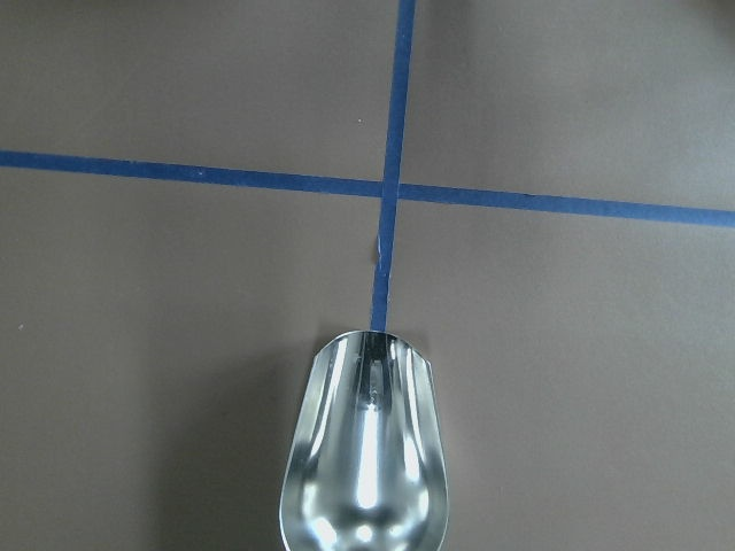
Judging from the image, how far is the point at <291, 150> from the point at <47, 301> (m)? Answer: Roughly 0.181 m
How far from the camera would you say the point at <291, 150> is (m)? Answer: Roughly 0.332 m
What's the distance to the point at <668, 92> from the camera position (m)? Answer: Roughly 0.334 m
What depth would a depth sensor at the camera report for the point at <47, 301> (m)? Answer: Roughly 0.334 m
